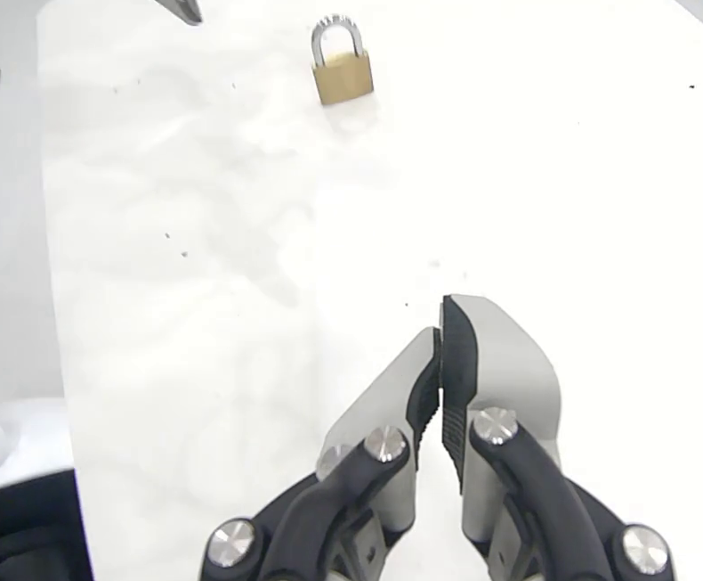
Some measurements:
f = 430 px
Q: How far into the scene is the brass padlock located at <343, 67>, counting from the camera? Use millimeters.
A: ~342 millimeters
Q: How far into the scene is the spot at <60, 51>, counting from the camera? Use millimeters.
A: ~485 millimeters
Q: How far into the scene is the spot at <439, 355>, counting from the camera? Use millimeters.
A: ~106 millimeters
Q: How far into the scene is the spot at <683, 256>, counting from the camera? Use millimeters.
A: ~242 millimeters
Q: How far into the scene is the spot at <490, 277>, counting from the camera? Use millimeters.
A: ~260 millimeters
